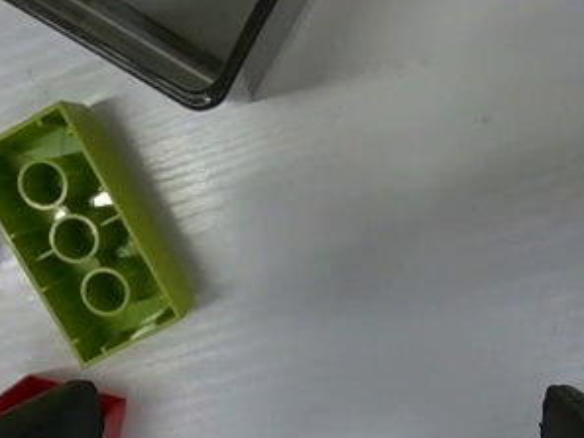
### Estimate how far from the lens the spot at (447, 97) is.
The camera is separated from the spot at (447, 97) by 216 mm.

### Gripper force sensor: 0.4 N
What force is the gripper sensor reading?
0.4 N

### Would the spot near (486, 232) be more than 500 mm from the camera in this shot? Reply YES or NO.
NO

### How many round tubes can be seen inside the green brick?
Three tubes

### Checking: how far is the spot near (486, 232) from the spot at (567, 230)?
The distance separating the spot near (486, 232) and the spot at (567, 230) is roughly 23 mm.

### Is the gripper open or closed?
The gripper is open.

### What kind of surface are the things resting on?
A pale grey-white surface with a faint wood-grain look

